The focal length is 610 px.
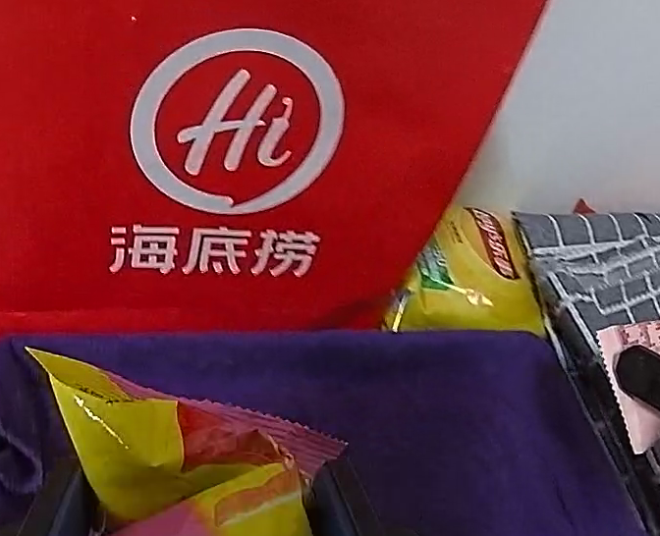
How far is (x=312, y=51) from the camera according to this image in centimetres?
21.3

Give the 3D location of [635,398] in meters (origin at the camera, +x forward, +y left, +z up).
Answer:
(0.210, -0.121, -0.046)

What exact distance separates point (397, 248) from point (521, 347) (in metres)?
0.132

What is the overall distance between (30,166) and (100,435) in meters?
0.145

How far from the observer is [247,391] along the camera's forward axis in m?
0.312

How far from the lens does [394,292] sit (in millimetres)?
332

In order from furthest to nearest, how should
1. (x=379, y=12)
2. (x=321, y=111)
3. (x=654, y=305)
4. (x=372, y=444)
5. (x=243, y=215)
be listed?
(x=654, y=305) > (x=372, y=444) > (x=243, y=215) > (x=321, y=111) > (x=379, y=12)

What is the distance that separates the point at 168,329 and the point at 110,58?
0.483 ft

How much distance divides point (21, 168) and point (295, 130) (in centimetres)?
10.7

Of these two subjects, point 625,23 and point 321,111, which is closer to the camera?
point 321,111

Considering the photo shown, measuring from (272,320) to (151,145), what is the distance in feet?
0.400

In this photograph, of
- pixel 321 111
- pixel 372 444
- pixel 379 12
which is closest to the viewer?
pixel 379 12

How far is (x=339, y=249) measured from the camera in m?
0.289

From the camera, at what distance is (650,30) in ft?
1.430

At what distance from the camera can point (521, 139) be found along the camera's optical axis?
46.4cm

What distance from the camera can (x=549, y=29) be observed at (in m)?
0.401

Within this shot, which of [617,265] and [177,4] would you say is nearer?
[177,4]

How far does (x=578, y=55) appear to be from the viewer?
427 mm

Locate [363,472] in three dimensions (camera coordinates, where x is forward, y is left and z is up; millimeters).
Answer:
(307, -20, -107)

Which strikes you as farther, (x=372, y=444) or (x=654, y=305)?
(x=654, y=305)

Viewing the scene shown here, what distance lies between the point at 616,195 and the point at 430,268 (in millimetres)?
312

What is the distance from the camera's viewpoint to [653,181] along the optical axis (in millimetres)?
579

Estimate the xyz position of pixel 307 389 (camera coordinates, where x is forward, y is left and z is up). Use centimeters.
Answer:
(32.7, 1.1, -6.6)
